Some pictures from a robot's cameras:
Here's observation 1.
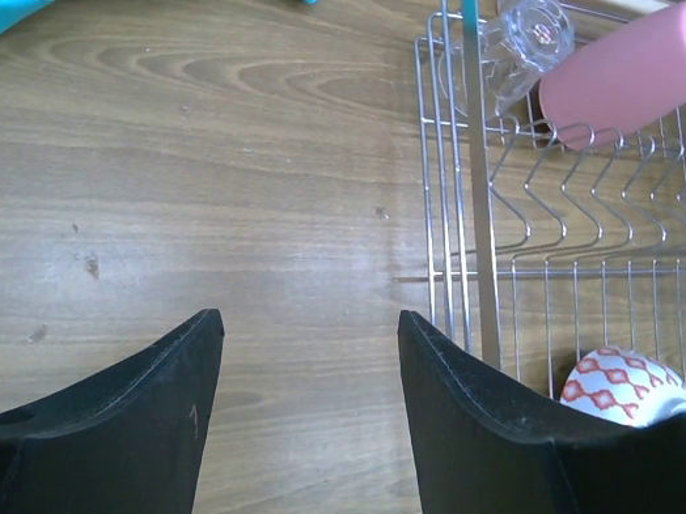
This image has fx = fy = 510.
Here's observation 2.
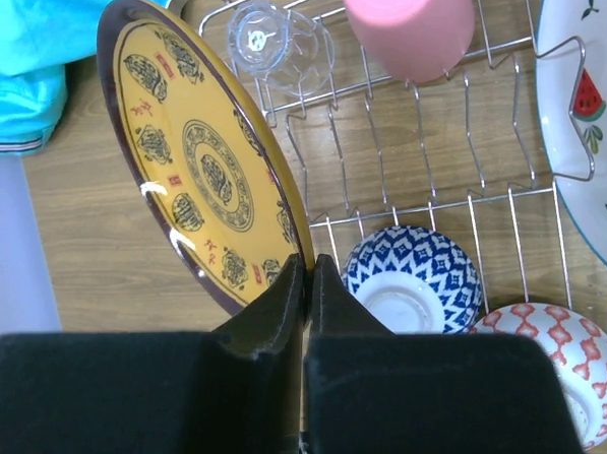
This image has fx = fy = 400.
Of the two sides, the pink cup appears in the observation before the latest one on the right.
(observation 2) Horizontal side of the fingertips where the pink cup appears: right
